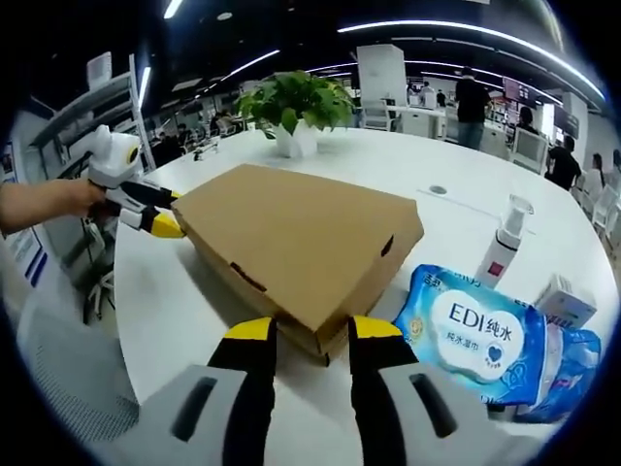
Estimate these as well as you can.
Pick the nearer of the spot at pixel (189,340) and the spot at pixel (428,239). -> spot at pixel (189,340)
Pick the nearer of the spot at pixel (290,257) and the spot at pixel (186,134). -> spot at pixel (290,257)
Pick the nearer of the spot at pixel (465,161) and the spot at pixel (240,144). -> spot at pixel (465,161)
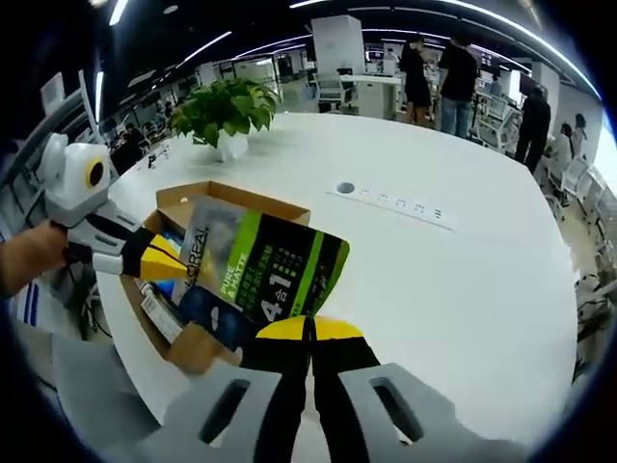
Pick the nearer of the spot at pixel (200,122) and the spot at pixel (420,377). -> spot at pixel (420,377)
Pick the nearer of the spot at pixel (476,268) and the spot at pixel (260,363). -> spot at pixel (260,363)
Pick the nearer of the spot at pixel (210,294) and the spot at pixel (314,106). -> spot at pixel (210,294)
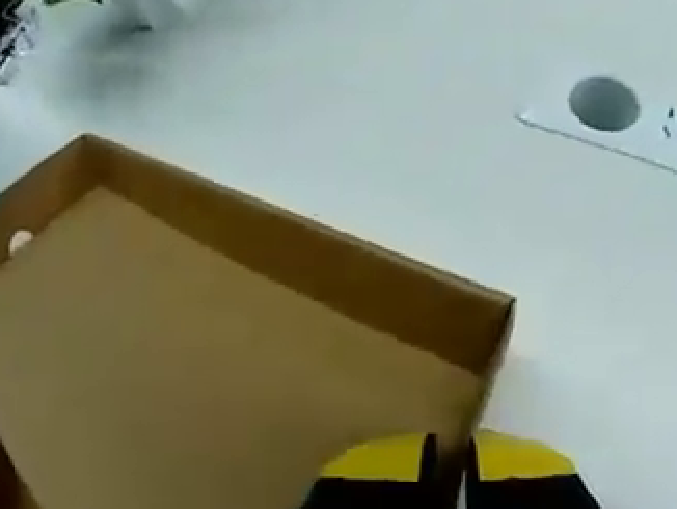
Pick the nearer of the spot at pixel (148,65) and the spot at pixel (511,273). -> spot at pixel (511,273)
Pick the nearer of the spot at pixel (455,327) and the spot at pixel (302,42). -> spot at pixel (455,327)
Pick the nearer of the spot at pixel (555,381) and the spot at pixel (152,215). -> spot at pixel (555,381)
